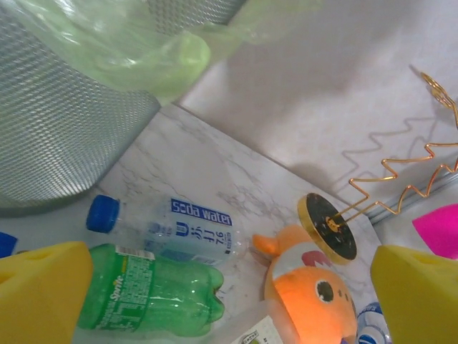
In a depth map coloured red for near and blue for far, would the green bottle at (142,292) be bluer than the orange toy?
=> No.
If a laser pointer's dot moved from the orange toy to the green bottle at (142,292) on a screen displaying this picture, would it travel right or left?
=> Left.
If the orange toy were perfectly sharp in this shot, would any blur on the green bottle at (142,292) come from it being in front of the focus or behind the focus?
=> In front of the focus.
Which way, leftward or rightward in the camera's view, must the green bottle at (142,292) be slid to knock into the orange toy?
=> Rightward.
